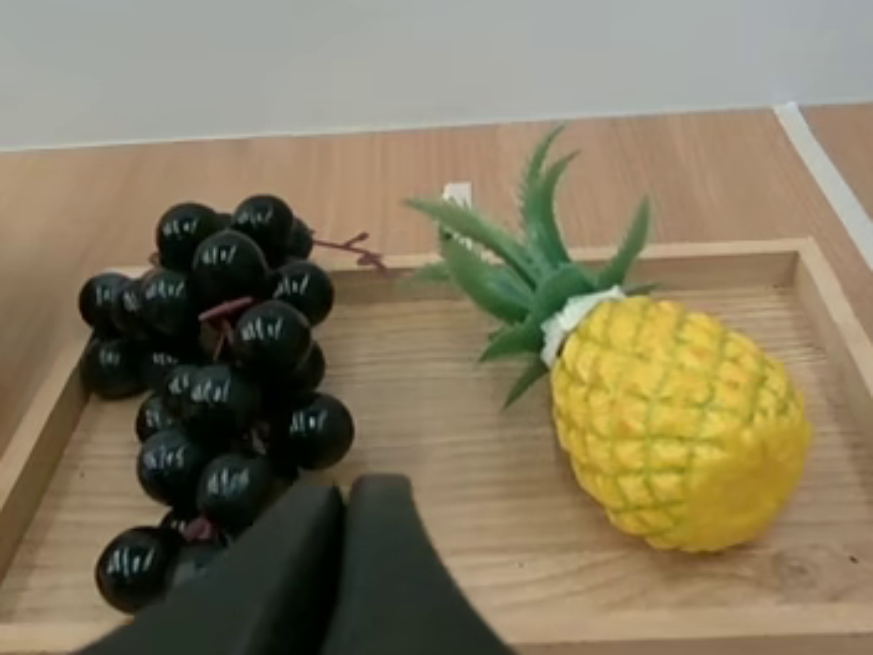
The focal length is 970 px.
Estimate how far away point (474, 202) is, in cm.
42.9
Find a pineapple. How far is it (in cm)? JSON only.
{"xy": [680, 423], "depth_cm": 22.4}
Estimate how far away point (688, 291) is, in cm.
35.0
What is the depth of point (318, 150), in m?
0.479
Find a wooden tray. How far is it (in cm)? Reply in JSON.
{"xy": [866, 594], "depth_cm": 24.2}
